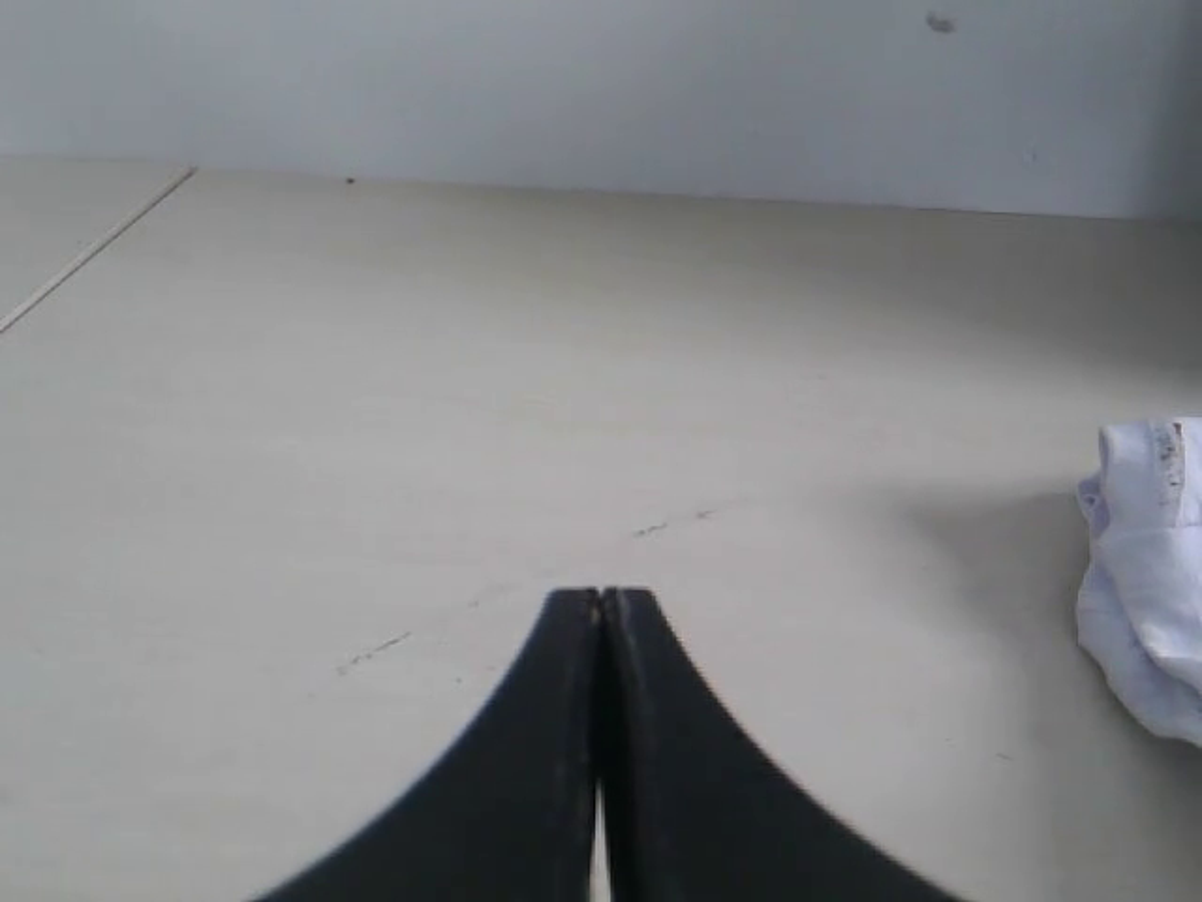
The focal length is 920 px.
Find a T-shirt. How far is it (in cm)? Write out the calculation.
Pixel: (1148, 564)
Edges: (1139, 421), (1139, 722)
Span in the image = 722 - 421 = 301 px
Physical span: about 9.9 cm
Depth = focal length * physical span / span in the image = 920 * 9.9 / 301 = 30.3 cm
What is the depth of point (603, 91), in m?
0.629
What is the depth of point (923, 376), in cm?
47.6
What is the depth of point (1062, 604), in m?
0.348
